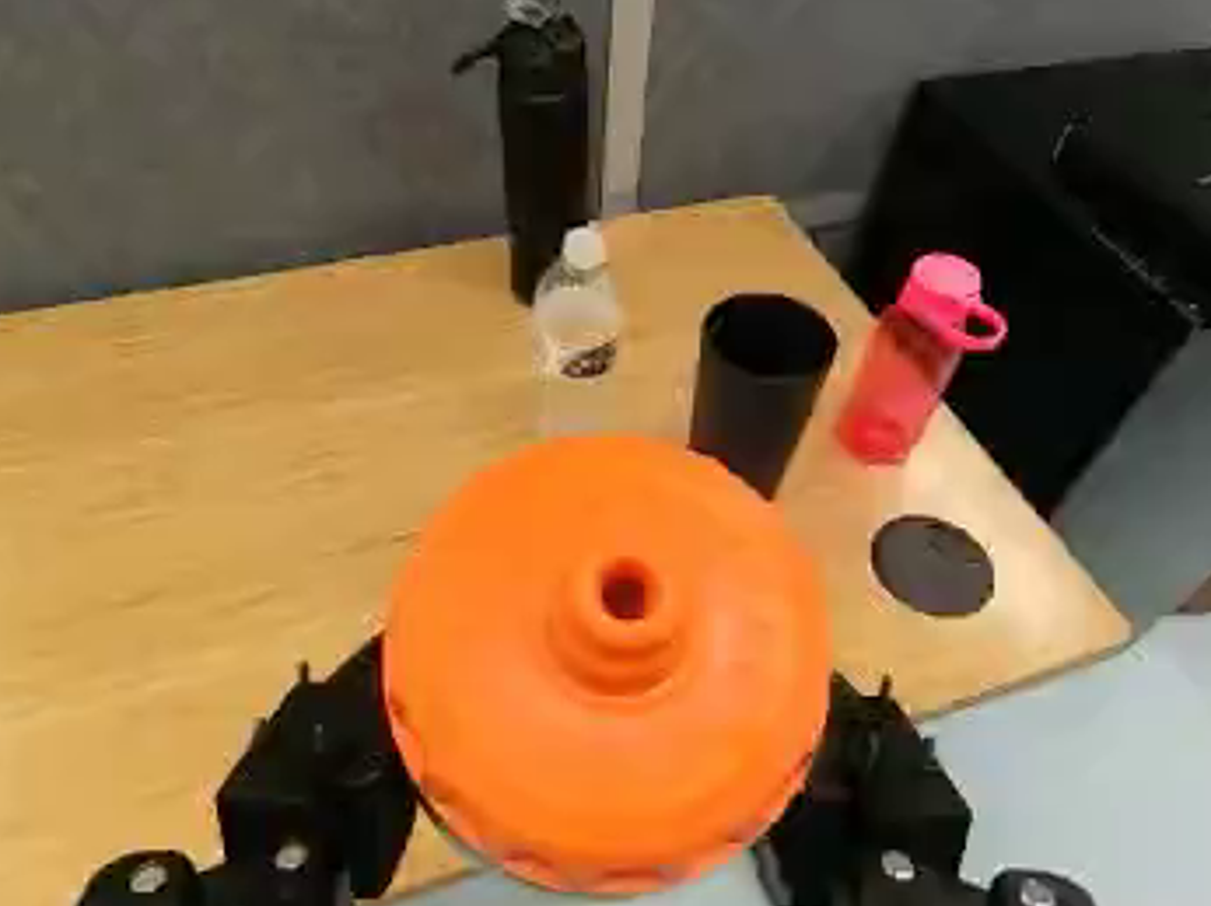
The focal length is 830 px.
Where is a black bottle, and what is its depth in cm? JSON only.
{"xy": [540, 43], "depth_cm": 60.7}
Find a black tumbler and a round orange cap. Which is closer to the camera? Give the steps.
Black tumbler: at (764, 348), depth ≈ 57.9 cm
Round orange cap: at (603, 648), depth ≈ 10.4 cm
Depths: 10.4 < 57.9
Closer: round orange cap
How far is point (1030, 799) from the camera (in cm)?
121.8
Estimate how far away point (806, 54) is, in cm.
85.0
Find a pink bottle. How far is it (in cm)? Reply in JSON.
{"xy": [936, 316], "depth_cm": 57.0}
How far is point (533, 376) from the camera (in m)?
0.74
